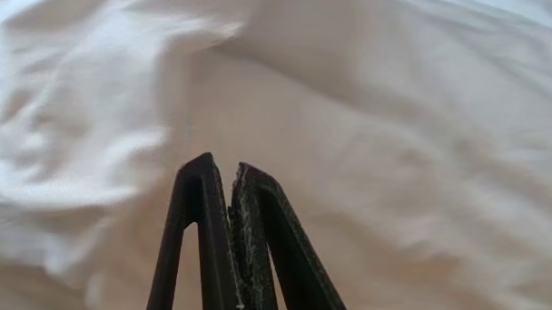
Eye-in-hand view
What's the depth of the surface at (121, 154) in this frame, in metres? 0.311
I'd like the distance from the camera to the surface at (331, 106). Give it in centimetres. 38.4
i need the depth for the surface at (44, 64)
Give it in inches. 13.1
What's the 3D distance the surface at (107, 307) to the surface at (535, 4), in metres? 0.429
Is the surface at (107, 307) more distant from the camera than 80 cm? no
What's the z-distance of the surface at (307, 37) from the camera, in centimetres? 40.7
